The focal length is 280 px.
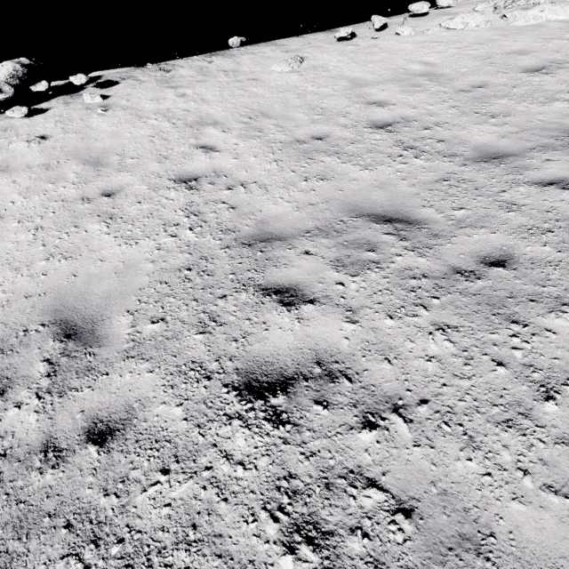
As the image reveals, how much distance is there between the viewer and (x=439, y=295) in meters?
2.86

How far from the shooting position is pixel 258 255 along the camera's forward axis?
12.2ft

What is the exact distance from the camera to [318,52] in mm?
9312

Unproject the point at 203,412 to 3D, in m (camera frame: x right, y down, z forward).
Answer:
(-0.66, 1.05, 2.32)

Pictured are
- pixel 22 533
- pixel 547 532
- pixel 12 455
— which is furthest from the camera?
pixel 12 455

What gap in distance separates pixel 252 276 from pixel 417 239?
2.10 metres

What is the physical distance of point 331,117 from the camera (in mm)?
6418

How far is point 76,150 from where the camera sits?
19.8 ft

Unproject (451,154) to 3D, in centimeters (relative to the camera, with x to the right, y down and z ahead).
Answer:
(296, -231, 505)

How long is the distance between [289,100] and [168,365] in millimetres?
7175

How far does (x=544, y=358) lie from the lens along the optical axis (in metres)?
2.27

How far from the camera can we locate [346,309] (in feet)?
9.44

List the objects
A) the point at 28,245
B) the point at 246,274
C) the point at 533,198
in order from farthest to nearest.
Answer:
the point at 28,245 → the point at 533,198 → the point at 246,274

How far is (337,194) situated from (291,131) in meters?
2.43

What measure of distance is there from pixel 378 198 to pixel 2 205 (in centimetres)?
637

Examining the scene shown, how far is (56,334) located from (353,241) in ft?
11.9

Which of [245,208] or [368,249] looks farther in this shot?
[245,208]

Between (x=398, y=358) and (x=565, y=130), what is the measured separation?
5.74 metres

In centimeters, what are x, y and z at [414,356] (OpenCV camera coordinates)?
(111, 61, 243)

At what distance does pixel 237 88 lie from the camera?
7.91 meters

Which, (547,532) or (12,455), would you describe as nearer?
(547,532)

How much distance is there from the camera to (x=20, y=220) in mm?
4695

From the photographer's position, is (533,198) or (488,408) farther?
(533,198)
